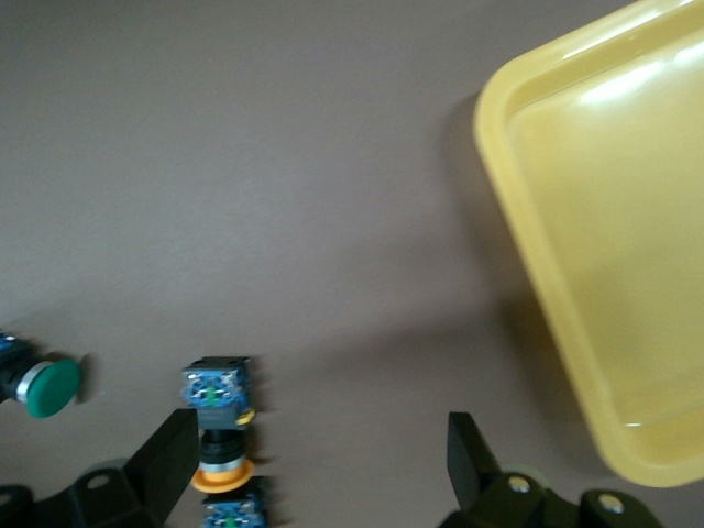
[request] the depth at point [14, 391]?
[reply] That's 0.266 metres.
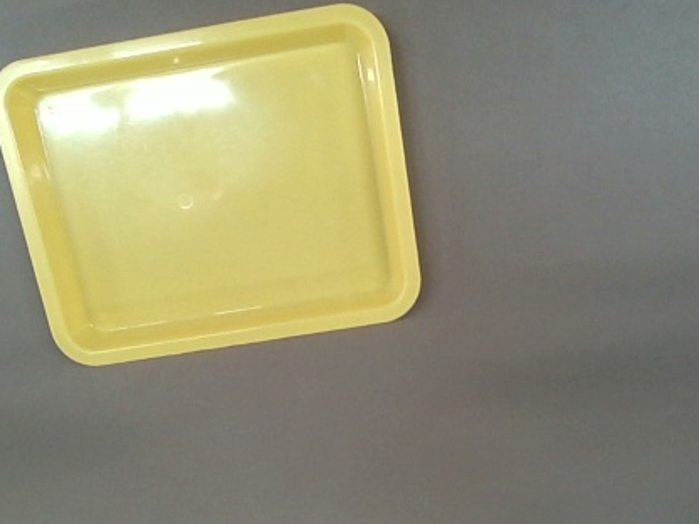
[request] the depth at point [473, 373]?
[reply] That's 0.607 metres.
